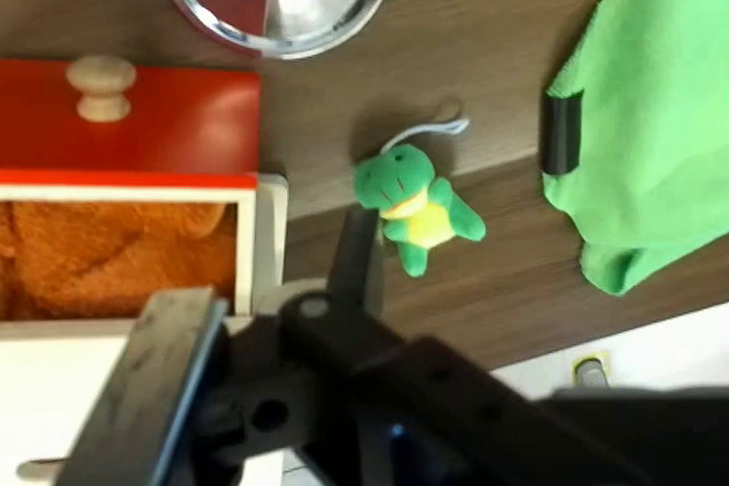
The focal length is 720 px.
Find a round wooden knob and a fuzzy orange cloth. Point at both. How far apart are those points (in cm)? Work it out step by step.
Round wooden knob: pixel (98, 74), depth ≈ 25.6 cm
Fuzzy orange cloth: pixel (46, 261), depth ≈ 27.0 cm
Difference across the image ≈ 7.3 cm
Depth difference = 27.0 − 25.6 = 1.4 cm
Total distance = √(difference across the image² + depth difference²) = √(7.3² + 1.4²) = 7.4 cm
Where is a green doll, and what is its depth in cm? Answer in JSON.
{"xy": [424, 214], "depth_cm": 35.3}
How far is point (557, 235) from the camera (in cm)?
42.4
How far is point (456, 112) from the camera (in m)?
0.362
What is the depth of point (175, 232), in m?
0.279
